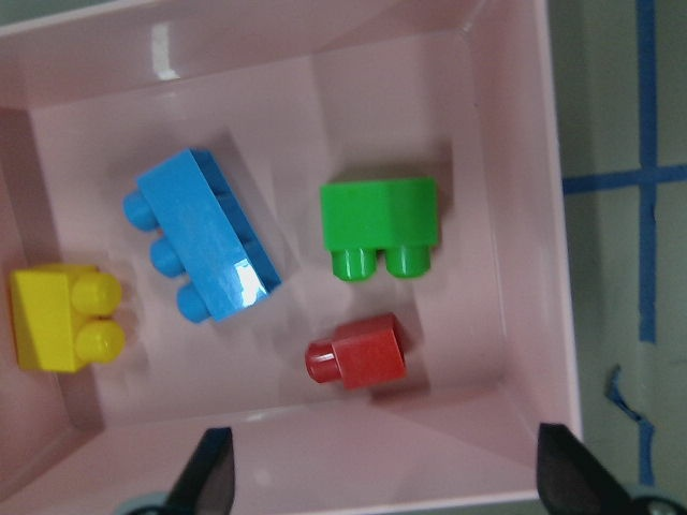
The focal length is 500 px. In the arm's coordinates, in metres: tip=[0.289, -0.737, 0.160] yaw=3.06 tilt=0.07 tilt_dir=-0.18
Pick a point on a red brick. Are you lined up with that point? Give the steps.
Red brick: at (357, 353)
Going straight down, the gripper lands at: (384, 336)
Gap right in the image ≈ -0.016 m
Gap up in the image ≈ -0.010 m
Image right, in the arm's axes = (cos(yaw), sin(yaw)) = (cos(3.06), sin(3.06)) = (-0.997, 0.082)
Image up, in the arm's axes = (-sin(yaw), cos(yaw)) = (-0.082, -0.997)
Move = gap right · image right + gap up · image up = -0.016 · (-0.997, 0.082) + (-0.010) · (-0.082, -0.997) = (0.017, 0.009) m
Target = tip + move = (0.289, -0.737) + (0.017, 0.009) = (0.306, -0.728) m
Length of the move = √(0.017² + 0.009²) = 0.019 m
Lined up (within 0.02 m)? 0.019 < 0.02, so yes
